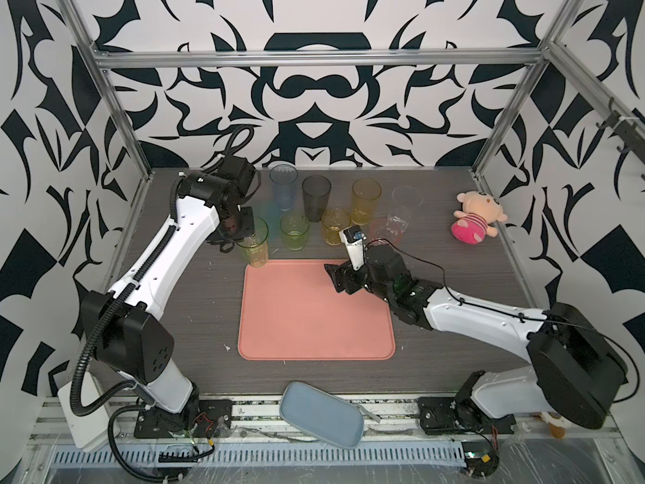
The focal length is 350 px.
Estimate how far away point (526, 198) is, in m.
1.02
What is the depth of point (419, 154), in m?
1.24
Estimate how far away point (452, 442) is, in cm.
73.0
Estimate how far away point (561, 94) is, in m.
0.90
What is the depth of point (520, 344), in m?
0.47
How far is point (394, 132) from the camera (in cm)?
119.6
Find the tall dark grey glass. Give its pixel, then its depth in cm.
(316, 189), 102.0 cm
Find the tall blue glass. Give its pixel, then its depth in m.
(283, 177), 1.066 m
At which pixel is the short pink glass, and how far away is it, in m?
(383, 231), 1.032 m
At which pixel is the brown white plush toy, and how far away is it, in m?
(558, 432), 0.725 m
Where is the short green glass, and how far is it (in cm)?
(293, 226), 105.1 cm
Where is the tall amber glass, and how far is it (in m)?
(365, 191), 1.004 m
